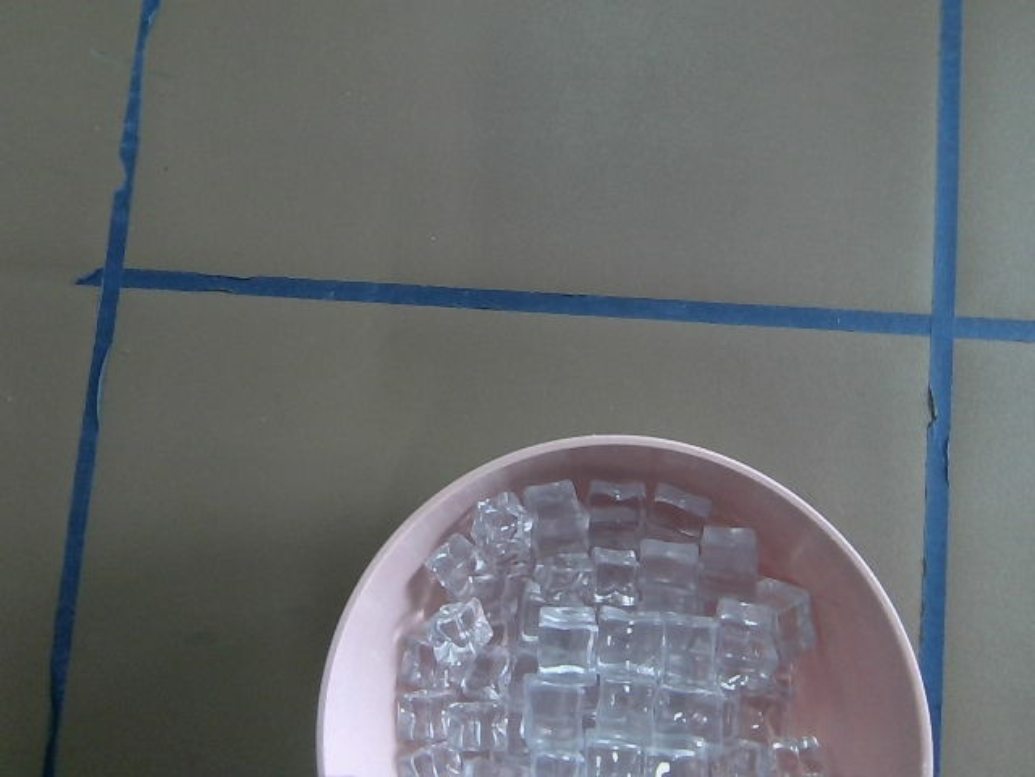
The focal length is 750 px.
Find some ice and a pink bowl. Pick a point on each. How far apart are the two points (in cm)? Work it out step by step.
Ice: at (631, 635), depth ~ 29.1 cm
Pink bowl: at (861, 703), depth ~ 27.2 cm
Offset in the image plane ~ 8.3 cm
Depth offset = 29.1 - 27.2 = 1.9 cm
Total distance = sqrt(offset in the image plane**2 + depth offset**2) = sqrt(8.3**2 + 1.9**2) = 8.5 cm
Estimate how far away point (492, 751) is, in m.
0.29
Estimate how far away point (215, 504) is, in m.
0.37
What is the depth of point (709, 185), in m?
0.36
